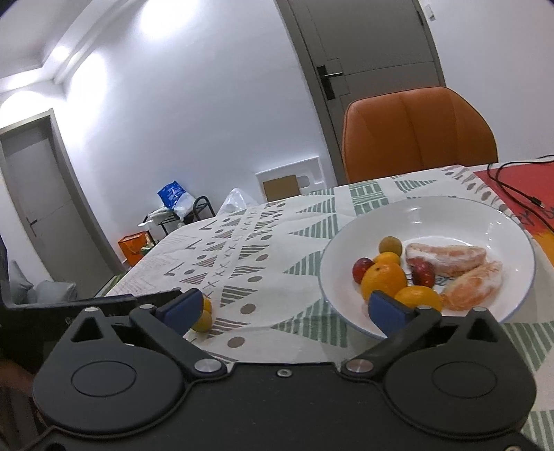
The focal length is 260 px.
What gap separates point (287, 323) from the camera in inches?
9.23

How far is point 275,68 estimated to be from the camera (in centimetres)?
142.8

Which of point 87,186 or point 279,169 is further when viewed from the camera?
point 87,186

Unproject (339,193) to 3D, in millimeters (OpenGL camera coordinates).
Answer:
(102, 66, -473)

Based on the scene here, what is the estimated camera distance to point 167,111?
169.6 cm

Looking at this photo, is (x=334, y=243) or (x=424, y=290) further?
(x=334, y=243)

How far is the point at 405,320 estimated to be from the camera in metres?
0.086

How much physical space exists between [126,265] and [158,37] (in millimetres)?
2300

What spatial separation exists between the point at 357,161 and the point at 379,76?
3.603 ft

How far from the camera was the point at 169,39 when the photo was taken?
1.396 meters

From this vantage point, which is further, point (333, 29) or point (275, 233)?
point (333, 29)

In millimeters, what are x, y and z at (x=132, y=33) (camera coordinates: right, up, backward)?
(-1261, 1612, -1387)

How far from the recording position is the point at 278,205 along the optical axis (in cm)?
52.5

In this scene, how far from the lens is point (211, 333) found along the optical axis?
25.6cm

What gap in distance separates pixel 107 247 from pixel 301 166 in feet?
7.155

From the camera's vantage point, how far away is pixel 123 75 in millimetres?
1578

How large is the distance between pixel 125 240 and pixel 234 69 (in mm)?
1927

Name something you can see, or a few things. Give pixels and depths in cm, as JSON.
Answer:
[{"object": "white plate", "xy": [499, 222], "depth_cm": 19.6}]
